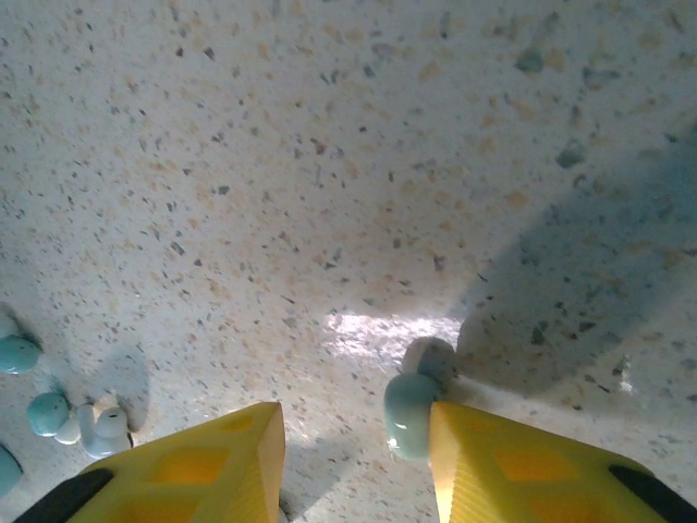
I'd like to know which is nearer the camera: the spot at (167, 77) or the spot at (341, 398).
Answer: the spot at (167, 77)
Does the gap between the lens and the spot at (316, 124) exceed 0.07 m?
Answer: yes
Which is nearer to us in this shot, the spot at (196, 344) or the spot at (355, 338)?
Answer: the spot at (355, 338)
